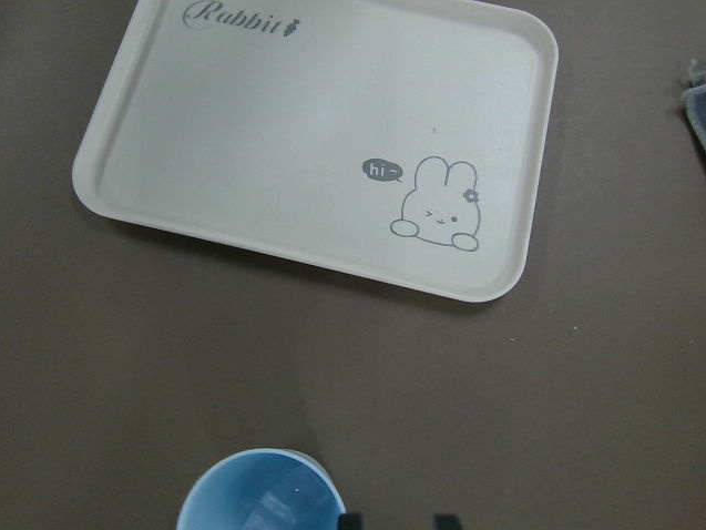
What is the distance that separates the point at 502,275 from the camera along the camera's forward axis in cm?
33.5

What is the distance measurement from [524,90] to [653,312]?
176 millimetres

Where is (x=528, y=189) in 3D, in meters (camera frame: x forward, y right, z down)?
(0.349, 0.119, -0.052)

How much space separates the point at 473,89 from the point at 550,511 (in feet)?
0.93

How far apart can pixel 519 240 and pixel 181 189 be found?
232 millimetres

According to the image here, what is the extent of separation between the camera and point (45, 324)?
1.092 ft

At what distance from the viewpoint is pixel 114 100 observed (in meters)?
0.37

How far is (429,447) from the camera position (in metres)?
0.31

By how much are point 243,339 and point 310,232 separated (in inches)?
3.28

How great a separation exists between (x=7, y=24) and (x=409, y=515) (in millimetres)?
453

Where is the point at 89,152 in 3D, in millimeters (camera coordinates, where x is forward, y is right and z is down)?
(354, -182, -78)

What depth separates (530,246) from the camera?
13.49 inches

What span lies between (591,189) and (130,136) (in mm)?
325

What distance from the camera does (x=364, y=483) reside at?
30.9 cm

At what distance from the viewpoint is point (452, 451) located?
1.026ft

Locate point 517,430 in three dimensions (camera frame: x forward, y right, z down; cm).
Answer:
(31.6, 10.1, 10.2)

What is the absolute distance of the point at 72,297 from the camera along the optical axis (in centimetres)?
33.7

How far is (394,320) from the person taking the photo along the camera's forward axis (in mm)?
332

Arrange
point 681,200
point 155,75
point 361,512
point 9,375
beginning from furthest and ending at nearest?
point 155,75 → point 681,200 → point 9,375 → point 361,512

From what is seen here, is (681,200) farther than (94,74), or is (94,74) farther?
(94,74)

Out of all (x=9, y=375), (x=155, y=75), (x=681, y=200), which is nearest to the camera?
(x=9, y=375)

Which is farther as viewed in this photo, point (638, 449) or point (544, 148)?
point (544, 148)
